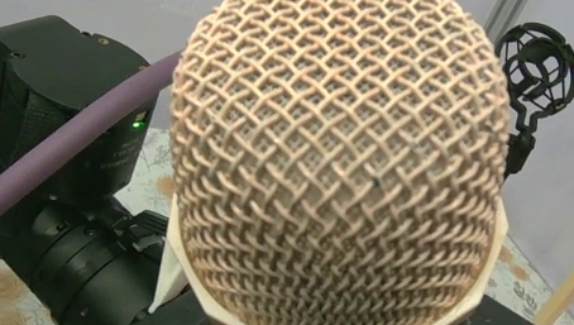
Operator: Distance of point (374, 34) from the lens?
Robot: About 2.7 inches
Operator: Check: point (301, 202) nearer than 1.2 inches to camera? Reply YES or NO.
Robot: NO
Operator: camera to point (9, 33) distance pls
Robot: About 8.7 inches
